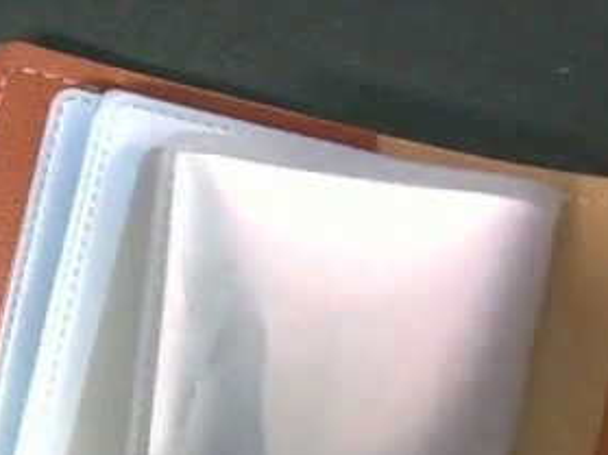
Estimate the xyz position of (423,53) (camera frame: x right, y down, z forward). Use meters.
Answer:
(0.018, -0.026, 0.130)

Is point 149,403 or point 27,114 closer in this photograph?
point 149,403

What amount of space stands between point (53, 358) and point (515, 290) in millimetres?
65

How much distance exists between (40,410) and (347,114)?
6.2cm

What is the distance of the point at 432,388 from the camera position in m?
0.110

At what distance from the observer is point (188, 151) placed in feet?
0.354

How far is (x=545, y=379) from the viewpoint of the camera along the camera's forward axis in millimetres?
112

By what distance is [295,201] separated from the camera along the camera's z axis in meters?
0.107

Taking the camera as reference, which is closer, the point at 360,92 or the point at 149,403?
the point at 149,403

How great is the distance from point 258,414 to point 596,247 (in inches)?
1.92

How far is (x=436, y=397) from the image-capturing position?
0.110 metres

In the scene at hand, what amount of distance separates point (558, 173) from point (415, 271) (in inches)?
1.07

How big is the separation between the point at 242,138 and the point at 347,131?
0.063 feet

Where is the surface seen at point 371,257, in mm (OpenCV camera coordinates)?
(9, 4, 108)

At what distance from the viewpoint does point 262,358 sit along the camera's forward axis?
10.6 centimetres

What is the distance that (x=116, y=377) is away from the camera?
0.375 ft

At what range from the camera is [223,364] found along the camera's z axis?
106mm

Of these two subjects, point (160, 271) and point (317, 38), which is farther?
point (317, 38)

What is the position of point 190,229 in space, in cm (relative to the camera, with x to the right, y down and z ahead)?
(-1.4, 0.0, 10.6)

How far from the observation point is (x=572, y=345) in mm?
110
